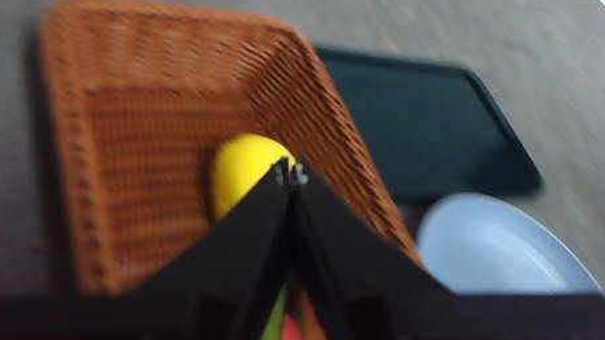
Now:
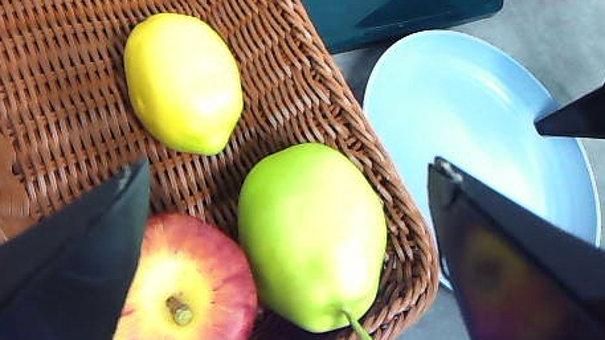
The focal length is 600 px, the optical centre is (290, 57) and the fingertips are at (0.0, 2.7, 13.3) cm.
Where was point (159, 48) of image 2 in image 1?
[249, 158]
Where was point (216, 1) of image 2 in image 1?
[290, 140]
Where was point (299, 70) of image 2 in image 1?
[360, 203]
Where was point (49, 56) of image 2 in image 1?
[151, 163]
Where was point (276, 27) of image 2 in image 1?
[342, 164]
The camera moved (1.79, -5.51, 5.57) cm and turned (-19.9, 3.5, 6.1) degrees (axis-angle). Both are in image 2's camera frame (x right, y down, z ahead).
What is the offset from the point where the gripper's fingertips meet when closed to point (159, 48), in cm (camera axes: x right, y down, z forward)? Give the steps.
Match in image 1: (249, 158)
Lens distortion: small
Without the rotation = (249, 158) rotated by (19.9, -3.5, -6.1) degrees = (211, -46)
Parallax in y = -46 - 48 = -94 px
Pixels from centre = -46 - 57 = -103 px
Depth = (focal length * move down - pixels from centre * move ahead) / parallax = (600 * (-5.51) - (-103) * 5.57) / (-94) = (-3306 - (-573.71)) / (-94) = -2732.29 / (-94) = 29.1 cm
Right of the camera = (x - centre x) * depth / focal length = (159 - 290) * 29.1 / 600 = -6.4 cm
Down from the camera = (y - centre y) * depth / focal length = (48 - 57) * 29.1 / 600 = -0.4 cm
Offset = (right, down, depth) - fingertips = (-6.4, -0.4, 29.1) - (0.0, 2.7, 13.3) = (-6.4, -3.1, 15.8) cm
Between the fingers? no
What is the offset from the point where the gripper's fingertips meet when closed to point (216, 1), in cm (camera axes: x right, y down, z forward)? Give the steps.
Match in image 1: (290, 140)
Lens distortion: small
Without the rotation = (290, 140) rotated by (19.9, -3.5, -6.1) degrees = (250, -69)
Parallax in y = -69 - 1 = -70 px
Pixels from centre = -69 - 57 = -126 px
Depth = (focal length * move down - pixels from centre * move ahead) / parallax = (600 * (-5.51) - (-126) * 5.57) / (-70) = (-3306 - (-701.82)) / (-70) = -2604.18 / (-70) = 37.2 cm
Right of the camera = (x - centre x) * depth / focal length = (216 - 290) * 37.2 / 600 = -4.6 cm
Down from the camera = (y - centre y) * depth / focal length = (1 - 57) * 37.2 / 600 = -3.5 cm
Offset = (right, down, depth) - fingertips = (-4.6, -3.5, 37.2) - (0.0, 2.7, 13.3) = (-4.6, -6.2, 23.9) cm
Between the fingers? no
